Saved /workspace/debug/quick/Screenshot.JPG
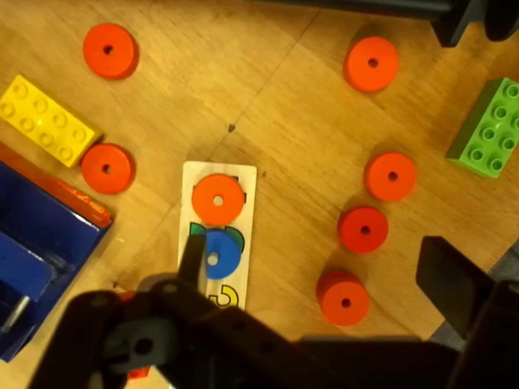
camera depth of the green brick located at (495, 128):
284 mm
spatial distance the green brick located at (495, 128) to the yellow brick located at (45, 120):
309 mm
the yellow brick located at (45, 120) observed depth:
264 mm
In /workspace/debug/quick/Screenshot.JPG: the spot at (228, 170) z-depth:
284 mm
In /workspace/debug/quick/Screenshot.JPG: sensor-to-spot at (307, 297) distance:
314 mm
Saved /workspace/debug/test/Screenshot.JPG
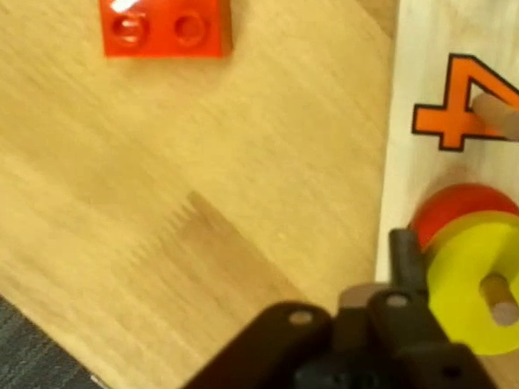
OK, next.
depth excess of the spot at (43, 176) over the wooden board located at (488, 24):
33 mm
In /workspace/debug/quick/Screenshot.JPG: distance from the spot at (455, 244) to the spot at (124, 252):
256 mm
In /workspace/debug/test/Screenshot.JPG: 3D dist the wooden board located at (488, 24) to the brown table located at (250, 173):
86 mm
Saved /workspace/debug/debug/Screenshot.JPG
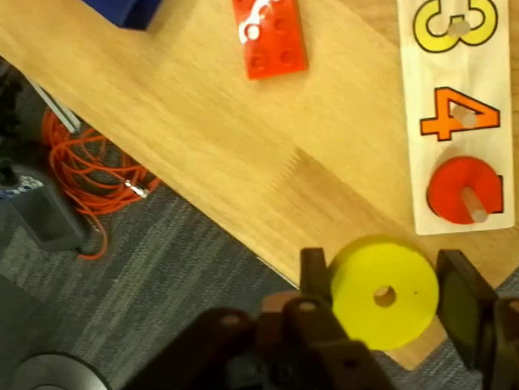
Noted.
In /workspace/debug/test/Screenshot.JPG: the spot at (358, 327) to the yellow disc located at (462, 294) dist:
48 mm
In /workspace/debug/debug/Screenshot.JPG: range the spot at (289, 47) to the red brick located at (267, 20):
18 mm
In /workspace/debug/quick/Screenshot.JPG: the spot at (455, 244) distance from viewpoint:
316 mm
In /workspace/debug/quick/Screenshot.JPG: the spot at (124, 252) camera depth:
300 mm
